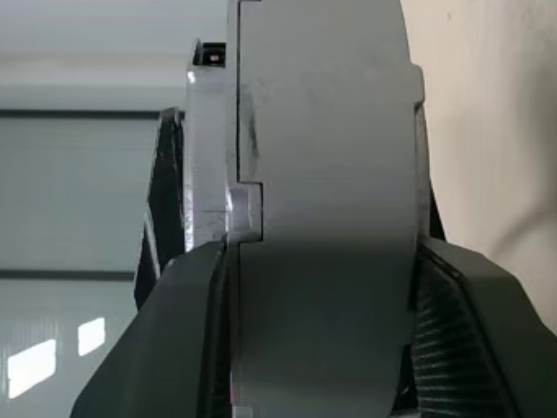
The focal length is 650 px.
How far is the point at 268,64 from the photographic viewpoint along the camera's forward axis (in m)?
0.096

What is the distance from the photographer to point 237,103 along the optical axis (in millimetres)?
93

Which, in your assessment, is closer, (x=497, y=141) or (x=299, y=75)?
(x=299, y=75)

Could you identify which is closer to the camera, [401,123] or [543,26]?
[401,123]

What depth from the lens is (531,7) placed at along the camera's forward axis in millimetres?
251

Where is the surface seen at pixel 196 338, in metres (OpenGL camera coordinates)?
(-0.009, -0.014, -0.070)

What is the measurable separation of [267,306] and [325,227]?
0.014 m

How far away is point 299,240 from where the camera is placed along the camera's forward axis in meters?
0.089

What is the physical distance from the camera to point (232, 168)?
0.091 m

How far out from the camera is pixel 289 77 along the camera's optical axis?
95mm

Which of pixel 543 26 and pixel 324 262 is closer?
pixel 324 262

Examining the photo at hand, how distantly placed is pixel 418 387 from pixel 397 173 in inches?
1.19

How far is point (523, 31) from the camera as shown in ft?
0.849

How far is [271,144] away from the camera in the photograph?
9.1 centimetres

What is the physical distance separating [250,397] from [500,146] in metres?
0.215

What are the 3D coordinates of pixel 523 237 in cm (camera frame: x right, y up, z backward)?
(9.7, -1.1, -26.2)

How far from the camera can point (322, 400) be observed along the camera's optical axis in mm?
101

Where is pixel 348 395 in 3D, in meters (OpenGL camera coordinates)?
(0.011, -0.029, -0.101)
